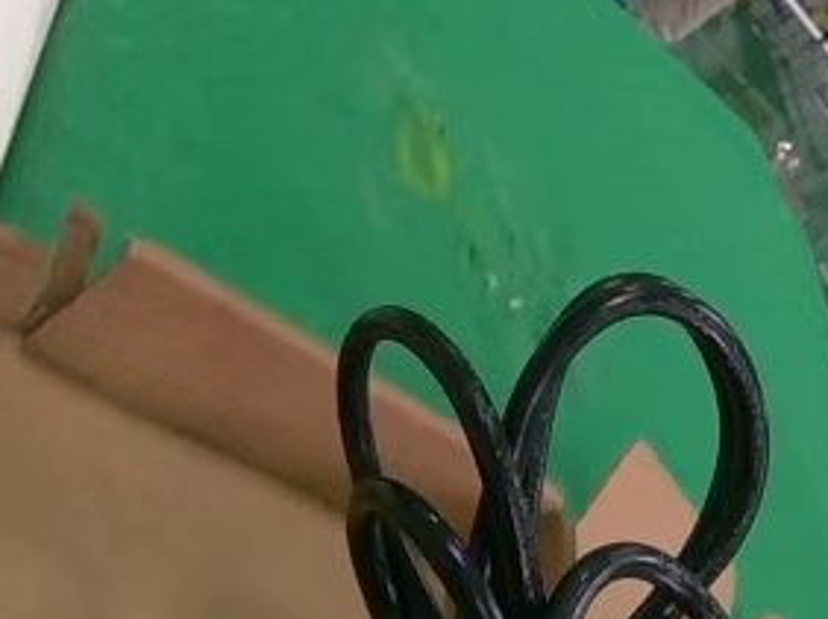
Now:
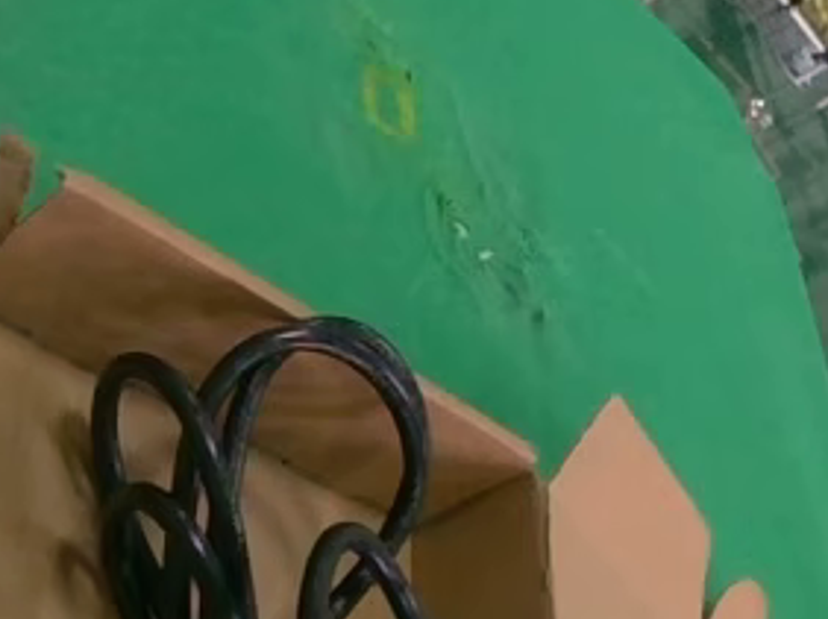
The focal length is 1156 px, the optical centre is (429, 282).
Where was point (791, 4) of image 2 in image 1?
[824, 38]
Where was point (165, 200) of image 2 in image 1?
[215, 257]
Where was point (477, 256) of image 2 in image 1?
[507, 304]
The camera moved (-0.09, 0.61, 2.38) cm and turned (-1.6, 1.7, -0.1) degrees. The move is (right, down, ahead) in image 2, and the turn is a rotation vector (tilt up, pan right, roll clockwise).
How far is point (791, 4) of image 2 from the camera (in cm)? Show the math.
Match in image 1: (824, 38)
Lens distortion: small
With the camera's turn undone = (824, 38) rotated by (1.6, -1.7, 0.1) degrees = (789, 7)
Parallax in y = 7 - 4 = 3 px, too small to triangulate
Estimated depth: about 412.3 cm
